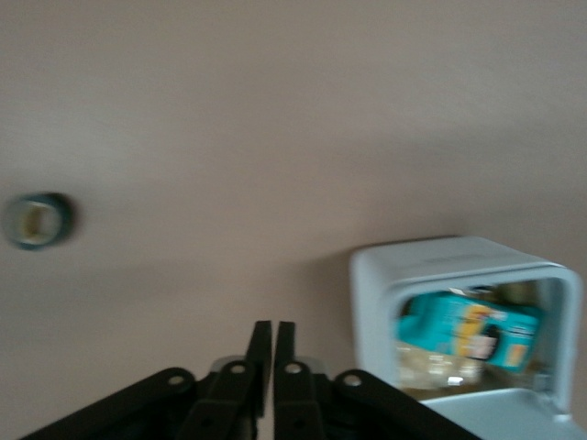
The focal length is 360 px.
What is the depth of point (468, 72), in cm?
33.6
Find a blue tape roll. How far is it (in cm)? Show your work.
Position in the image: (38, 220)
Edge pixels: (38, 193), (38, 249)
Apparent size = 249 - 193 = 56 px
Actual size ≈ 5.2 cm
Distance = focal length × actual size / apparent size = 360 × 5.2 / 56 = 33.4 cm
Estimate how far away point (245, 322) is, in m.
0.373
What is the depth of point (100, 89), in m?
0.318
